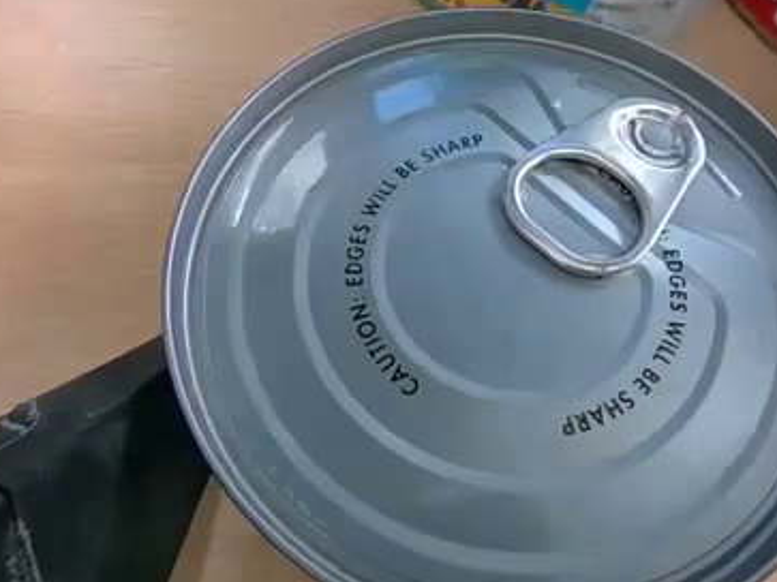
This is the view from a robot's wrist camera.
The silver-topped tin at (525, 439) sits 1.4in from the gripper's fingertips.
